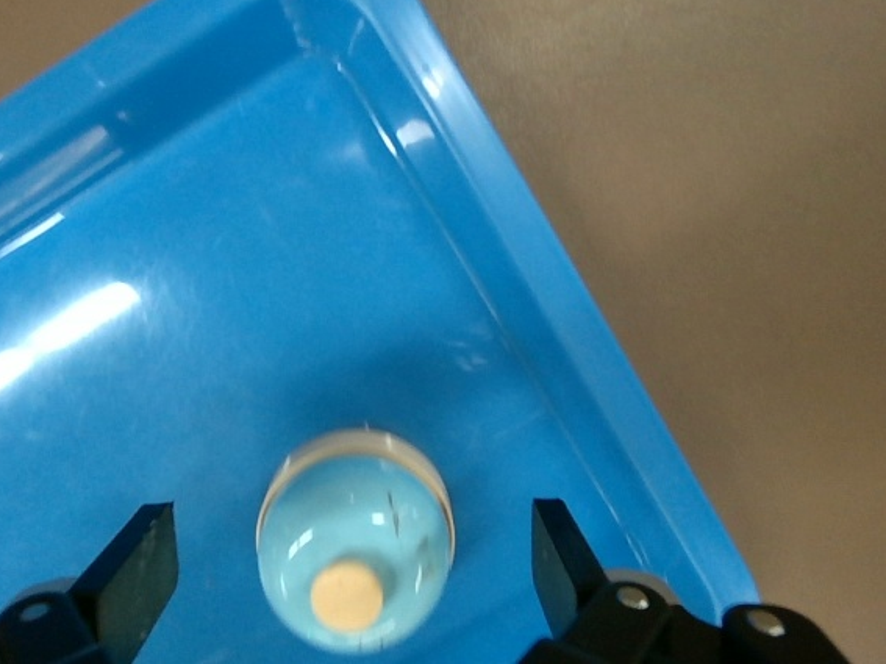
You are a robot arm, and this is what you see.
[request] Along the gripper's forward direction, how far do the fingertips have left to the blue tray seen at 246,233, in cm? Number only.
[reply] 3.8
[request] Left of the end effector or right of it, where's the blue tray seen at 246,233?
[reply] left
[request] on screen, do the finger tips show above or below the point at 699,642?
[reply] above
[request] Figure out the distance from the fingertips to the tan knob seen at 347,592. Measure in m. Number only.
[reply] 0.027
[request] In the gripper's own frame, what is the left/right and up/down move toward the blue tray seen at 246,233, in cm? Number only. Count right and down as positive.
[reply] [-3.6, -7.4]
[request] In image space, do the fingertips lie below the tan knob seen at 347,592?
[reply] no
